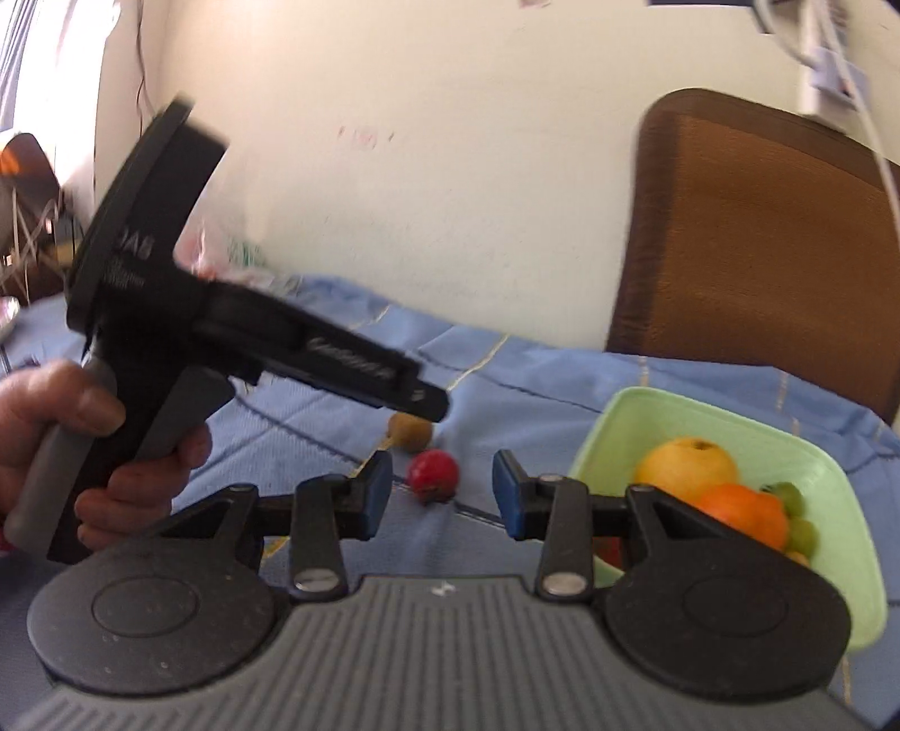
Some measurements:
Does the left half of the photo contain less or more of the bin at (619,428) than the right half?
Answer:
Less
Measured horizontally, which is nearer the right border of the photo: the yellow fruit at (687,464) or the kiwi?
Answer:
The yellow fruit
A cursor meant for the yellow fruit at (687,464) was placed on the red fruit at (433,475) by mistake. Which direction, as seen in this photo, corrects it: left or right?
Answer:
Right
